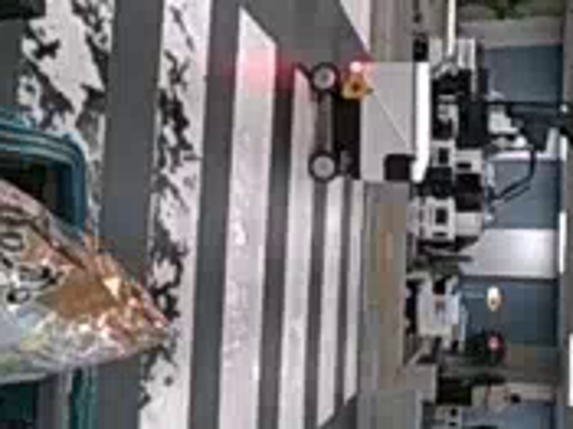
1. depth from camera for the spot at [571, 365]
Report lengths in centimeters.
1218.2 cm
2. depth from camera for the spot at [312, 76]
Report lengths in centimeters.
434.6 cm
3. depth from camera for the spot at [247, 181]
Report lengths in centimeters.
333.5 cm
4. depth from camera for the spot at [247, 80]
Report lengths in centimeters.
330.3 cm
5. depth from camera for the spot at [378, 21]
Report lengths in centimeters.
651.8 cm
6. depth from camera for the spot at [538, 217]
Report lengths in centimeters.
1448.1 cm
